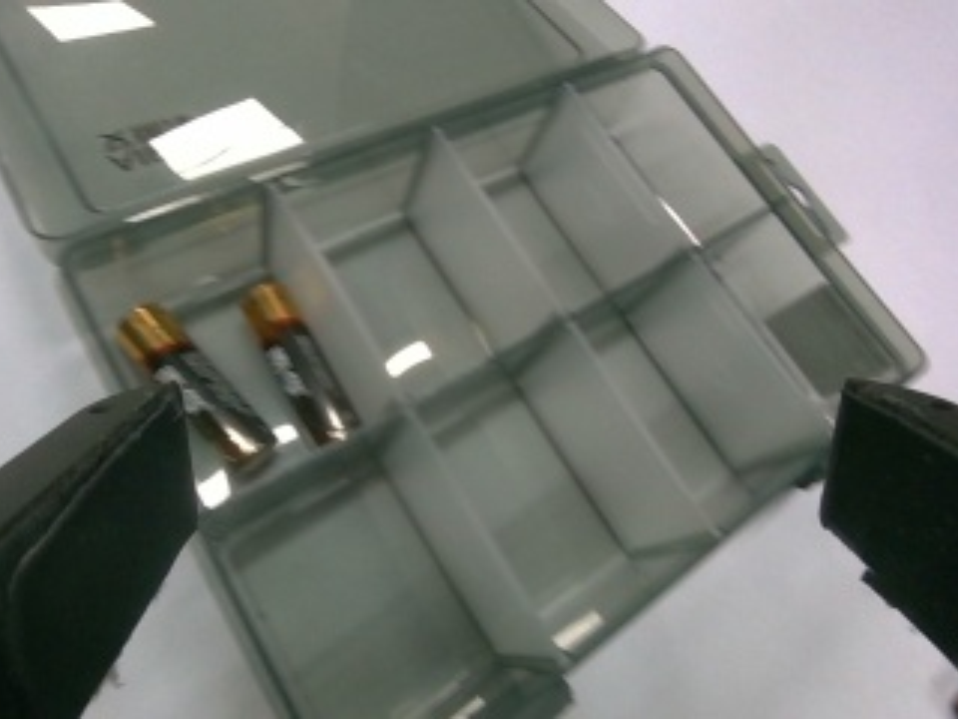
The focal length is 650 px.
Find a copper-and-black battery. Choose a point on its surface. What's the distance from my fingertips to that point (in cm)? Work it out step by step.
Where the fingertips would meet: at (499, 402), depth ≈ 11.4 cm
Copper-and-black battery: at (154, 340), depth ≈ 15.7 cm
Ahead = object depth − fingertip depth = 15.7 − 11.4 = 4.3 cm
Right of the fingertips ≈ -8.0 cm
Down from the fingertips ≈ -1.2 cm
Total distance = √(ahead² + right² + down²) = √(4.3² + (-8.0)² + (-1.2)²) = 9.2 cm
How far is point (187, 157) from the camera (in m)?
0.195
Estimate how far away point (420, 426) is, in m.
0.141
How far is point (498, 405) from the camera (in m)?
0.192
